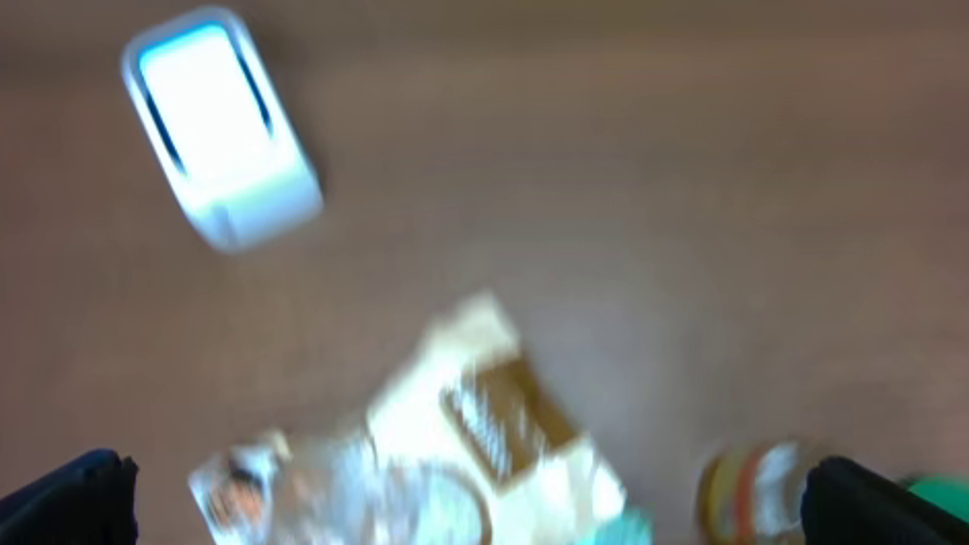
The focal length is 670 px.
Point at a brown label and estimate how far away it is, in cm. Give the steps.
Position in the image: (513, 422)
Edge pixels: (477, 373), (538, 462)
Apparent span = √((538 - 477)² + (462 - 373)²) = 108 px
Real span ≈ 6.3 cm
Depth = focal length · real span / apparent span = 670 · 6.3 / 108 = 39.1 cm
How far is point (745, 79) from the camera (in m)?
0.521
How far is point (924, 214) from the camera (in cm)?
46.7
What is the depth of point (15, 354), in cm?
48.5
